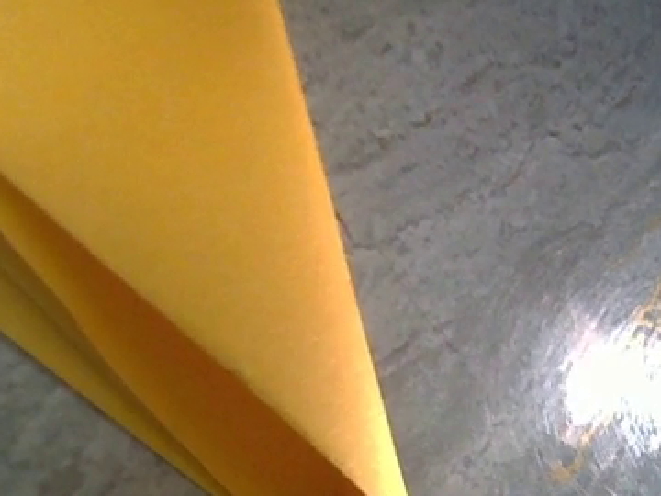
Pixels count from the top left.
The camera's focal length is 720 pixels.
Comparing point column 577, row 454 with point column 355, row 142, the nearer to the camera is point column 355, row 142.
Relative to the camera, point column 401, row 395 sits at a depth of 9.6 centimeters.
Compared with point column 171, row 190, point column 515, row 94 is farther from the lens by 3.8 centimeters.
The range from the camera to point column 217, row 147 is 7.1 centimeters.
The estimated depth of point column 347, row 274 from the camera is 8.3 centimeters.
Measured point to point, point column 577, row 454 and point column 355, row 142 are 7.8 centimeters apart.
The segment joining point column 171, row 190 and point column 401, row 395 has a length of 4.5 centimeters.
